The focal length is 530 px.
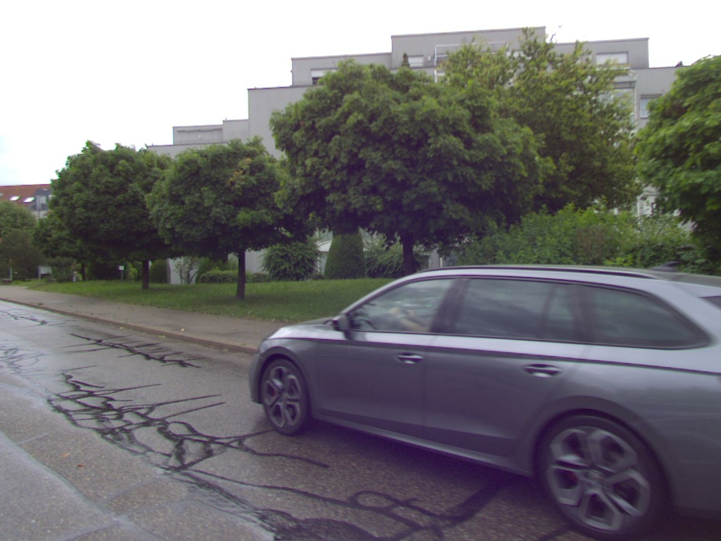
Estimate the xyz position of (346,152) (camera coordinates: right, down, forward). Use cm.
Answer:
(-25, -206, 944)

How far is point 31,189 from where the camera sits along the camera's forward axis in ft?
260

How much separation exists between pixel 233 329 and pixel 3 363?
4.36 meters

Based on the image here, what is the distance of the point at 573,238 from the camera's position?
8932mm

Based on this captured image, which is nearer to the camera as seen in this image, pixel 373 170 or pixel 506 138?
pixel 506 138

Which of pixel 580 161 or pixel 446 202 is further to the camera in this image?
pixel 580 161

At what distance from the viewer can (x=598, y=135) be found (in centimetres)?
1205

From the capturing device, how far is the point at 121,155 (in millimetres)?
19002

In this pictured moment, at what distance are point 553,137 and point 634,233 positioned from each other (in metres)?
4.40

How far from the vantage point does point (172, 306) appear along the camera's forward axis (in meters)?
16.4

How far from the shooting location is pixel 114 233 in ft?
62.1

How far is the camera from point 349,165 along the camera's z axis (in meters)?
9.56

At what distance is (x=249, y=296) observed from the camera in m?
19.2

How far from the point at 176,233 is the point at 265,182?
8.87ft

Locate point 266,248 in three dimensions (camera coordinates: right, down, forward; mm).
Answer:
(-2756, -638, 15649)

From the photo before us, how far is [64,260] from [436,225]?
32727mm

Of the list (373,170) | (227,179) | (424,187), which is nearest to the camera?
(424,187)

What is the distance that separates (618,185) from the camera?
492 inches

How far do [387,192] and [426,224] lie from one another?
105 centimetres

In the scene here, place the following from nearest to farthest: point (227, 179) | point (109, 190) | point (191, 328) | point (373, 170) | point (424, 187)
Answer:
point (424, 187) → point (373, 170) → point (191, 328) → point (227, 179) → point (109, 190)

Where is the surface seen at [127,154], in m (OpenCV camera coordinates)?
(-8.64, -4.21, 19.79)

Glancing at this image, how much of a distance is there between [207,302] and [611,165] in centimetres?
1242
